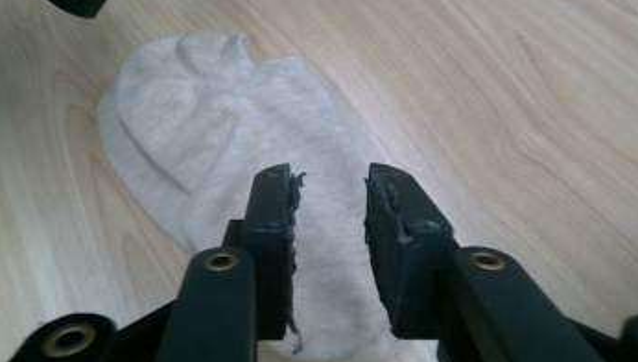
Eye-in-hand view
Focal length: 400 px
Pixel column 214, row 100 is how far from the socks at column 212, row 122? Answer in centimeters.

1.2 centimetres

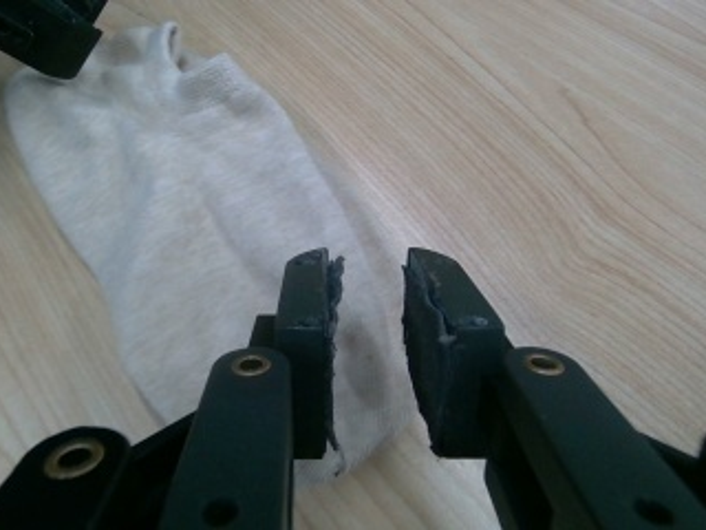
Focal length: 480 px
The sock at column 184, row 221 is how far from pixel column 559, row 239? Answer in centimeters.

12.1 centimetres

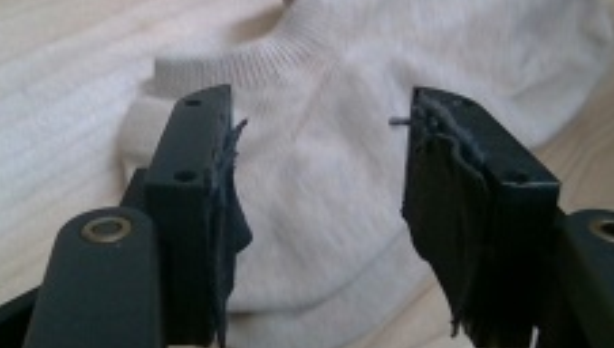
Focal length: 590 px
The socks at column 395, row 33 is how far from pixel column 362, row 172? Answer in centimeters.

4.8 centimetres

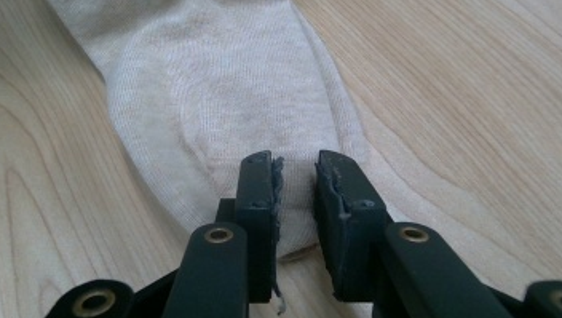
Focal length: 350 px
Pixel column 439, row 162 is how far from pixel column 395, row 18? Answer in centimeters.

6.9 centimetres

